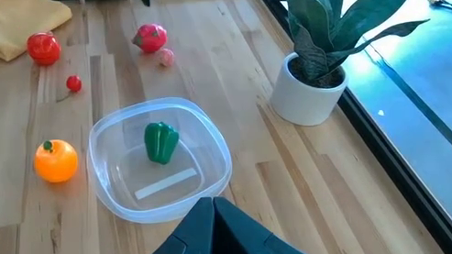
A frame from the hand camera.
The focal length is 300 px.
Operator: Which should a helper touch first if told to work through the objects from left to right in this photo, the orange at 56,154 or the green pepper at 161,136?
1) the green pepper
2) the orange
Robot: 2)
Operator: If a scanner swept across the photo starting from its right edge, which would it reach first, the orange at 56,154 or the green pepper at 161,136?
1) the green pepper
2) the orange
Robot: 1)
